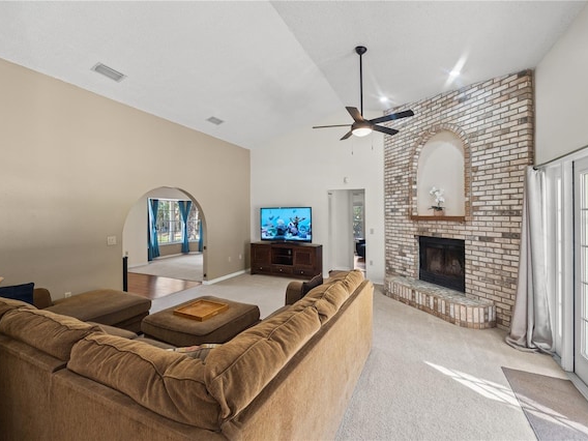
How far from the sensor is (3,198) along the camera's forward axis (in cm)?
303

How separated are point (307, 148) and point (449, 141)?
10.2 feet

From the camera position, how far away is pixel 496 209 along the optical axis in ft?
12.0

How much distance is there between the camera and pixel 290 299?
319cm

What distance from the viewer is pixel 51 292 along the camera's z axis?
3.48m

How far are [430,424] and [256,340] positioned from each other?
5.18 feet

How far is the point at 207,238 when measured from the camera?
5.86 m

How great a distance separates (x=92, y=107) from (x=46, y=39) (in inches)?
39.1

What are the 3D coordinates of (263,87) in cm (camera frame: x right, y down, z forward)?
(-51, -219, 469)

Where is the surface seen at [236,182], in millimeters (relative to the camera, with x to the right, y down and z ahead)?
(-1387, -903, 6793)

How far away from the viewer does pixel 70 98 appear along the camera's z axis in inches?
141

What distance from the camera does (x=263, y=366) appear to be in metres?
1.07

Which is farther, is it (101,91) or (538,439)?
(101,91)

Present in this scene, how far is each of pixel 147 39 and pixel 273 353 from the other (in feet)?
11.9

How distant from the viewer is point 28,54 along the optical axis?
3.02 m

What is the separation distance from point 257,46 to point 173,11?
3.54 feet

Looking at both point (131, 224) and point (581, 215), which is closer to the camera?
point (581, 215)

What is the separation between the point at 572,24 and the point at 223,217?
18.9ft

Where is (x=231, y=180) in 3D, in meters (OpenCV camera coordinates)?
(-1.47, -0.93, 6.61)

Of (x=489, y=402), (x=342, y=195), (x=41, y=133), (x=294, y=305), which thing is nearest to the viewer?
(x=294, y=305)

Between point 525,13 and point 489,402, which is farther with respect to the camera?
point 525,13

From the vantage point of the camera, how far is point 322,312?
68.1 inches

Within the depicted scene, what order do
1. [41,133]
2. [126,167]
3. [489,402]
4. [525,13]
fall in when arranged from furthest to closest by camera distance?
[126,167] > [41,133] > [525,13] > [489,402]
